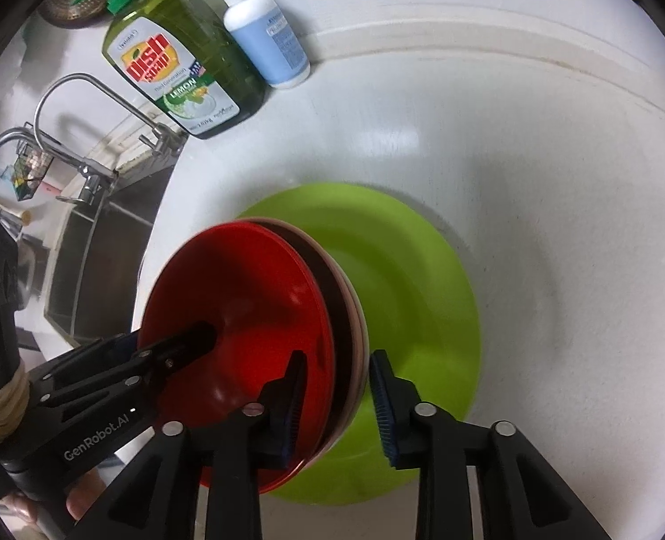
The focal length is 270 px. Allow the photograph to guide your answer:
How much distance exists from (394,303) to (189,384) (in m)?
0.128

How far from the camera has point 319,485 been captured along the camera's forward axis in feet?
0.409

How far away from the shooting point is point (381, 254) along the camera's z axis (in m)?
0.160

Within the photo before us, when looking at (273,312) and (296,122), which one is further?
(296,122)

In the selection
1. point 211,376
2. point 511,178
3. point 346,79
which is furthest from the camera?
point 346,79

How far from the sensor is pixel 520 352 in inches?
5.11

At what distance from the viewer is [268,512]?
0.145m

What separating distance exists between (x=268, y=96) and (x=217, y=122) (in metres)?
0.068

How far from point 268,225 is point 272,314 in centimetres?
5.3

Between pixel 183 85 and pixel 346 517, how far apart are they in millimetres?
396

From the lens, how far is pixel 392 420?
0.071 metres

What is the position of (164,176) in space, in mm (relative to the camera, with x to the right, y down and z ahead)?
(-270, -153, 362)

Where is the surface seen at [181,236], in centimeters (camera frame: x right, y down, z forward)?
(-15.7, -3.6, 25.2)

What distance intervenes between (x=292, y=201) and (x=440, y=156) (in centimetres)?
11.4

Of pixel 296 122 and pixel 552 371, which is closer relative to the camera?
pixel 552 371

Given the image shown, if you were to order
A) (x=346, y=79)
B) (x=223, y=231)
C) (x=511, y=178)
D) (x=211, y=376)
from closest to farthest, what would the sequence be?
(x=223, y=231) < (x=211, y=376) < (x=511, y=178) < (x=346, y=79)

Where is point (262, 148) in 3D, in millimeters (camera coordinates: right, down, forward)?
(-69, -121, 245)

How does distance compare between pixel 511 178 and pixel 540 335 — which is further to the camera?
pixel 511 178

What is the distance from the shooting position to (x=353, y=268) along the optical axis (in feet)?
0.557

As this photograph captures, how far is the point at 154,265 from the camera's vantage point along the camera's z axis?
0.257 meters

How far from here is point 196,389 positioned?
0.429ft

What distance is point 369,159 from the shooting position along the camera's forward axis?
0.656 feet

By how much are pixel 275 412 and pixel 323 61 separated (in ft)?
1.161
